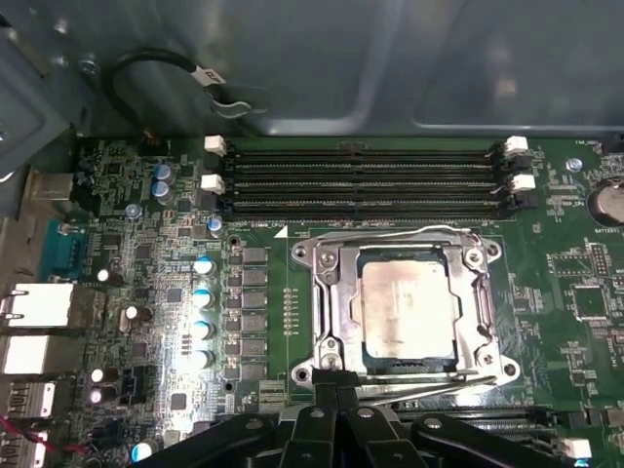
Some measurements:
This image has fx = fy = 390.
Can you tell how far the surface at (604, 132) is from the camera, in mm? Roughly is fine. -> 206 millimeters
Relative to the camera, is the cpu at (409, 312) farther off than the surface at (293, 18)? Reply YES or NO. -> YES
How much further from the camera does the surface at (480, 203) appear to be than the surface at (453, 409), in mm? Roughly is fine. -> 27 millimeters
Give me the difference in range between the surface at (300, 137) and the surface at (66, 124), the first being farther. (Unit: mm) Roughly is fine. -> 56 millimeters
Estimate depth: the surface at (169, 162). (Unit: mm) Roughly is fine. -> 199 millimeters
